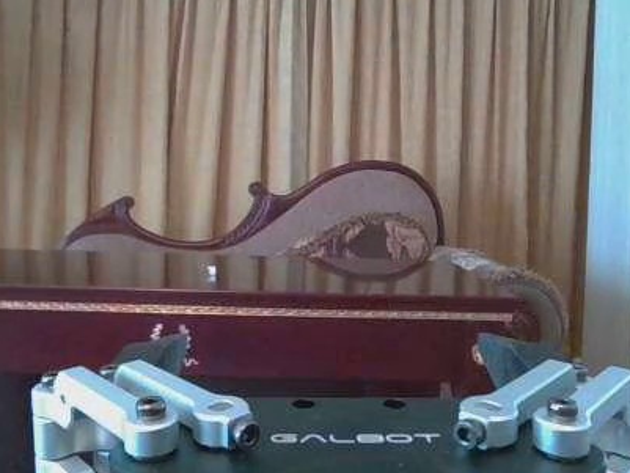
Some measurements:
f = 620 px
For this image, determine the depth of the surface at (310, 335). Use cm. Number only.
106

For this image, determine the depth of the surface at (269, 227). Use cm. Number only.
265

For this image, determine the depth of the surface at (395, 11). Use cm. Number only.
316

